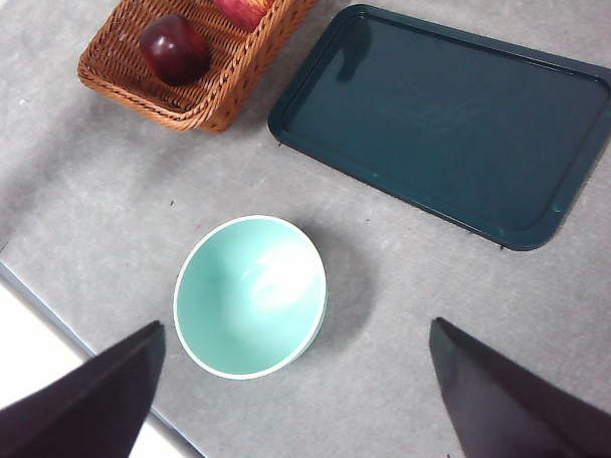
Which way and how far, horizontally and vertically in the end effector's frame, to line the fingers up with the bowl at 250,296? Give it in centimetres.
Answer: left 4.0 / down 12.5
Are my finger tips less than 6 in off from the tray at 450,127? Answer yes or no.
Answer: No
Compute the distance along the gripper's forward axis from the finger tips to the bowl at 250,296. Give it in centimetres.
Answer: 23.4
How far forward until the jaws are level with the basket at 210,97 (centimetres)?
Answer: 31.0
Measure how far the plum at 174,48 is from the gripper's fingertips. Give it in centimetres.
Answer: 40.2
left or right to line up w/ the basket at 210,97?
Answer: left
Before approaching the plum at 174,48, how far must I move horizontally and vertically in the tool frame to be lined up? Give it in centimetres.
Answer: left 12.1 / up 7.3
